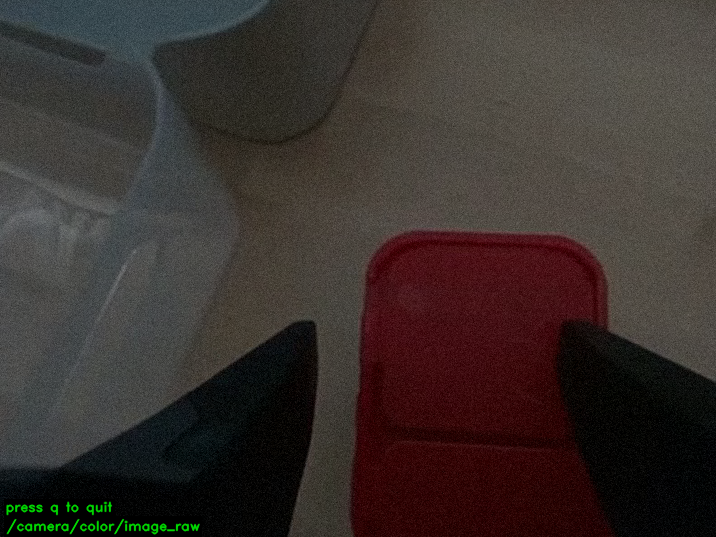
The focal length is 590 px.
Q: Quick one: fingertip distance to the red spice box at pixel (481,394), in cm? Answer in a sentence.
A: The red spice box at pixel (481,394) sits 1.3 cm from the gripper's fingertips.
